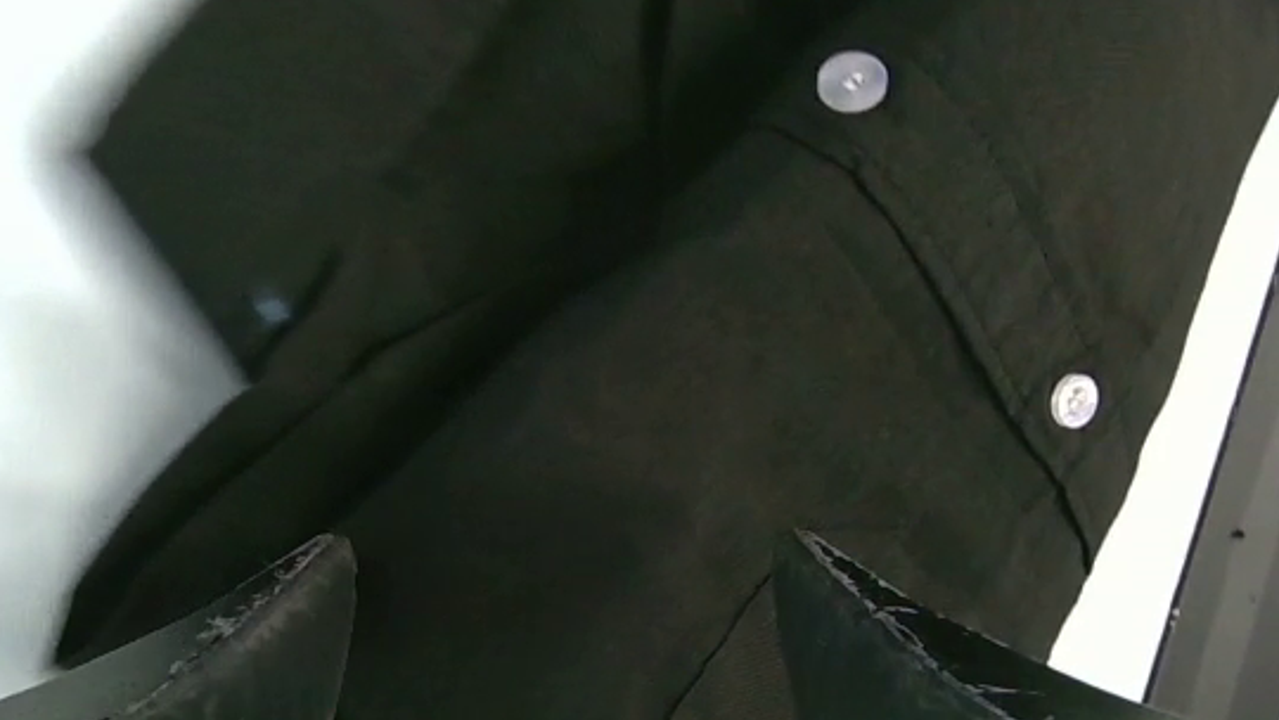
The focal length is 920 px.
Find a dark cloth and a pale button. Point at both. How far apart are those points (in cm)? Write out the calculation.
Dark cloth: at (588, 313), depth ≈ 16.1 cm
Pale button: at (856, 76), depth ≈ 17.1 cm
Gap in the image plane ≈ 6.8 cm
Depth gap = 17.1 - 16.1 = 1.0 cm
Straight-line distance = √(gap in the image plane² + depth gap²) = √(6.8² + 1.0²) = 6.9 cm
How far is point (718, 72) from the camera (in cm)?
19.2
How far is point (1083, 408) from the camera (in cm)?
20.6
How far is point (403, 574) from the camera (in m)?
0.15
